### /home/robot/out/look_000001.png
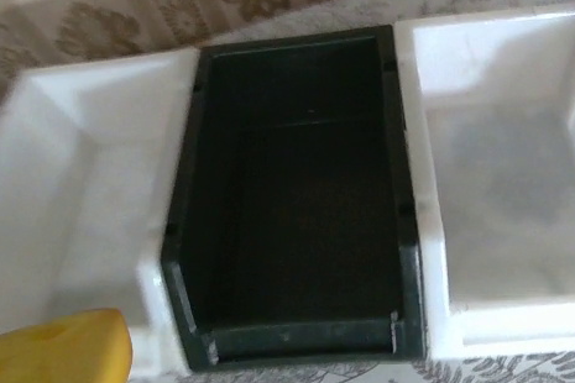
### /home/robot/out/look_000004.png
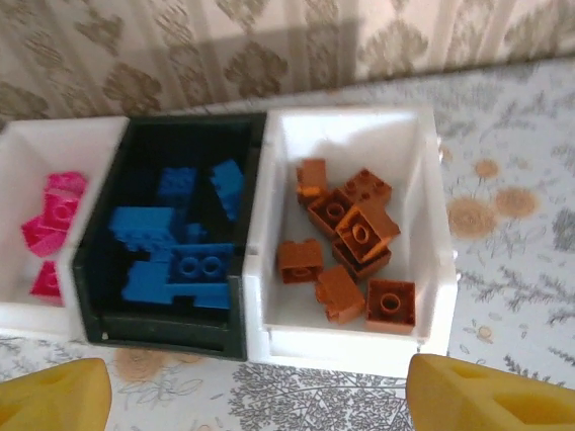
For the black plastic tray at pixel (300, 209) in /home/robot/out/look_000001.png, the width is 118 mm.
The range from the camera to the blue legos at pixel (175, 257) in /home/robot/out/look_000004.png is 283 mm.
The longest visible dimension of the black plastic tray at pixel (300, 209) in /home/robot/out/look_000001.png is 180 mm.
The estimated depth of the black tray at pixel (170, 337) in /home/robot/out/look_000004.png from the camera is 273 mm.
